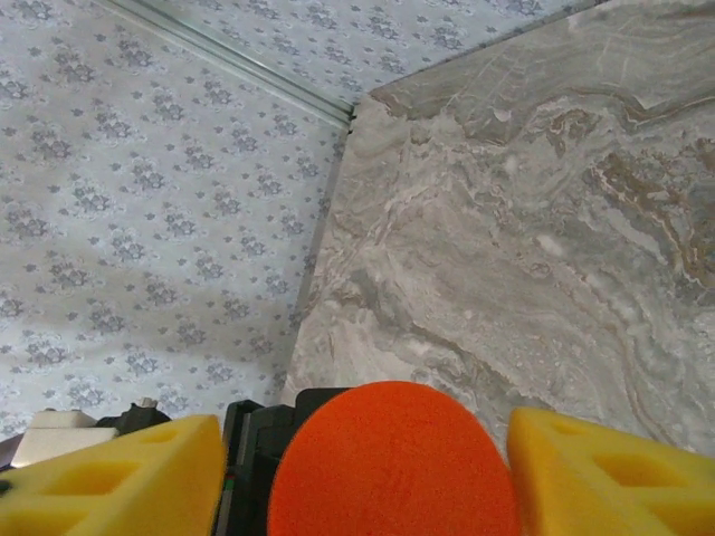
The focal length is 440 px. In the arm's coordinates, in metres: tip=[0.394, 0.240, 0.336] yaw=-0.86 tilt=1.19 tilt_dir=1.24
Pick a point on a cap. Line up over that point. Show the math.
Cap: pixel (393, 465)
Where the gripper would land: (363, 433)
Offset right in the picture: about 0.009 m
Offset up in the picture: about -0.006 m
Picture right, in the arm's axes = (cos(yaw), sin(yaw)) = (cos(-0.86), sin(-0.86)) = (0.652, -0.758)
Picture up, in the arm's axes = (-sin(yaw), cos(yaw)) = (0.758, 0.652)
Move = offset right * picture right + offset up * picture up = 0.009 * (0.652, -0.758) + (-0.006) * (0.758, 0.652) = (0.001, -0.011) m
New position = tip + move = (0.394, 0.240) + (0.001, -0.011) = (0.395, 0.229) m
Distance to move = sqrt(0.001^2 + (-0.011)^2) = 0.011 m
Already lined up (within 0.02 m)? 0.011 < 0.02, so yes
